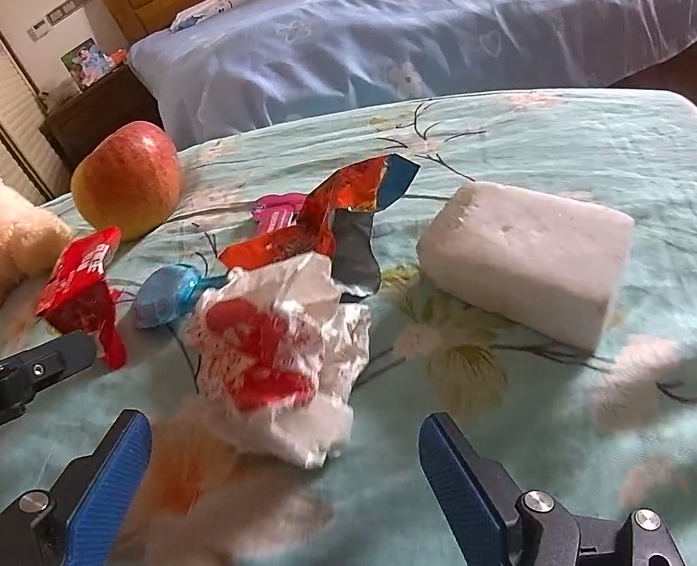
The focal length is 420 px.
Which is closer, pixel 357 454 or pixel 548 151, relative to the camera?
pixel 357 454

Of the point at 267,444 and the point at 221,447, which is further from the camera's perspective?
the point at 221,447

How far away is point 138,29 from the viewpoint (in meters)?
1.765

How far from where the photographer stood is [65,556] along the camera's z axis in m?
0.052

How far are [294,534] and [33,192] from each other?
1754mm

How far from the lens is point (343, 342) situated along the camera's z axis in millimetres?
143

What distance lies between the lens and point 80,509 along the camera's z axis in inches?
2.47

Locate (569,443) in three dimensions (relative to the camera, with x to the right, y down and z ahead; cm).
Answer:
(7.4, 5.0, 11.7)

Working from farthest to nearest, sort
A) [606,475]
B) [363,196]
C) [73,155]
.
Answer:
[73,155]
[363,196]
[606,475]

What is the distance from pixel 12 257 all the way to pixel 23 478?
0.243 m

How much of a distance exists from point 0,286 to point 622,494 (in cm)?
48.8

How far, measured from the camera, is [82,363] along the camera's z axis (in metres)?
0.167

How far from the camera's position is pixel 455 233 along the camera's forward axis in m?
0.162

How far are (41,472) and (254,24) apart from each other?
1.715 ft

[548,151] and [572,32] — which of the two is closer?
[548,151]

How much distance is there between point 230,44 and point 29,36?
85.20 inches

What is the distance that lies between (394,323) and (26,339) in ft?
0.923

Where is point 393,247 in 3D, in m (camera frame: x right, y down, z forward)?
(0.022, -0.017, 0.206)

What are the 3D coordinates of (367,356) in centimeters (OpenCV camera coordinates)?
(0.7, 2.7, 15.6)

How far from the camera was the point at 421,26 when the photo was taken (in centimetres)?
43.0

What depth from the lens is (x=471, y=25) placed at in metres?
0.446

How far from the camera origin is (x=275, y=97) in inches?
15.64

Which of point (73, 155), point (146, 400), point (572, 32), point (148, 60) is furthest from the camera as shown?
point (73, 155)
